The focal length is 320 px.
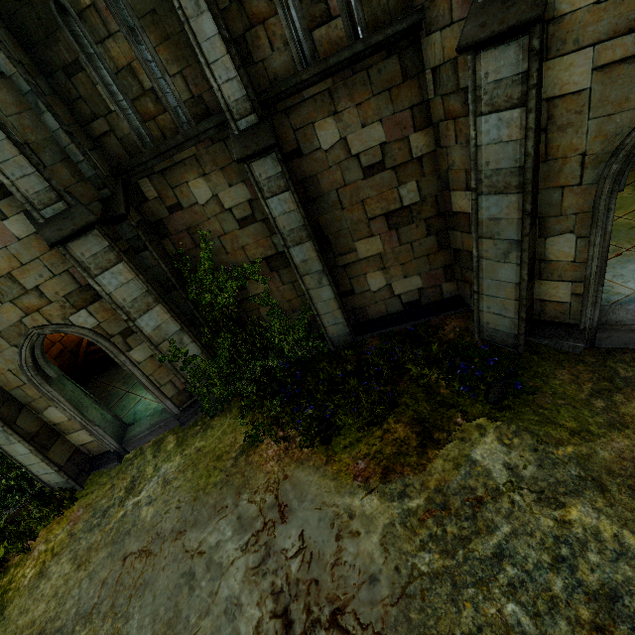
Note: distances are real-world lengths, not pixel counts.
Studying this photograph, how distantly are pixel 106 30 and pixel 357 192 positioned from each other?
212 inches

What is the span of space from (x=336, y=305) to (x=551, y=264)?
4.42 metres

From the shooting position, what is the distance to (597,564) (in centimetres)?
392

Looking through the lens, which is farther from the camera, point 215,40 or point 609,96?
point 215,40

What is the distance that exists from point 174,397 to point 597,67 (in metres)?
10.4

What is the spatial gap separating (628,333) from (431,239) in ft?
13.3

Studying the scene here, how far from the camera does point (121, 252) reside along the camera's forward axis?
6875 millimetres

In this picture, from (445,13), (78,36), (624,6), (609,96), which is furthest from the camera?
(78,36)

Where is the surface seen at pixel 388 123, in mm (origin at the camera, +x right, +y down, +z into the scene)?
(1394, -3811, 6238)

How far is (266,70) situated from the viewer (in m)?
5.93

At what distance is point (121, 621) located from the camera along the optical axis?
544 cm

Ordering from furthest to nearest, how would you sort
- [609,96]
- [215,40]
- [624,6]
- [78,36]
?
[78,36], [215,40], [609,96], [624,6]

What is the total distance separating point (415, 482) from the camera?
17.5ft

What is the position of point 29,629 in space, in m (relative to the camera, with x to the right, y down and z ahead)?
(-5.41, 5.86, 5.96)

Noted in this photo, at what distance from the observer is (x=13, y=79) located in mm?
5805

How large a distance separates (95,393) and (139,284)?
768 centimetres

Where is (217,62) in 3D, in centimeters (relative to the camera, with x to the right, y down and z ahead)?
(-174, -446, 554)

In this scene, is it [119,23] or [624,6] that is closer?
[624,6]

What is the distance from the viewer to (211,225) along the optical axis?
761 cm

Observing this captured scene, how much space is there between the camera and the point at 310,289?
7766 mm

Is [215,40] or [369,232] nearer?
[215,40]

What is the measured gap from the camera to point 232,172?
273 inches

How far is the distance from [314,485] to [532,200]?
626 cm
